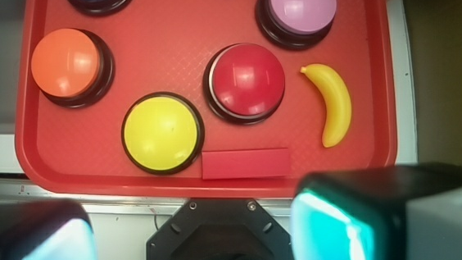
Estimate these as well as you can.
Operator: In the actual world, the red tray at pixel (194, 41) is how far from the pink button at pixel (301, 0)? (Unit: cm) No need to be exact.
Robot: 12
Operator: narrower than 20 cm, the red button at pixel (246, 80)?
Robot: yes
Operator: the depth at the pink button at pixel (301, 0)? (Unit: cm) No need to be exact.
Robot: 27
Operator: How far away from the viewer does the red tray sit? (Unit: cm) No need to be exact.
Robot: 30
